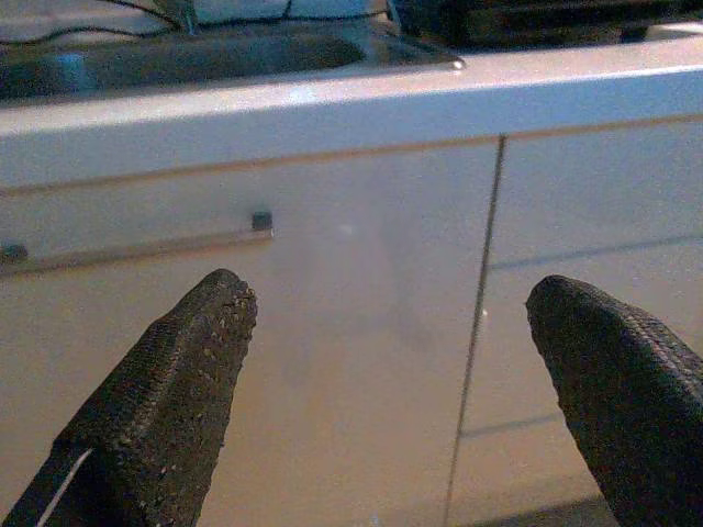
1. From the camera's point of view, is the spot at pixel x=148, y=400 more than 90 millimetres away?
Nope
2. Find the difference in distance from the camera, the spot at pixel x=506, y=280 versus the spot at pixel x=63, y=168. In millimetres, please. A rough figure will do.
146 millimetres
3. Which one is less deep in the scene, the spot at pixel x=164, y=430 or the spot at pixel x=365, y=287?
The spot at pixel x=164, y=430
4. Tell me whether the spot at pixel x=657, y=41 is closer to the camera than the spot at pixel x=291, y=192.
Nope
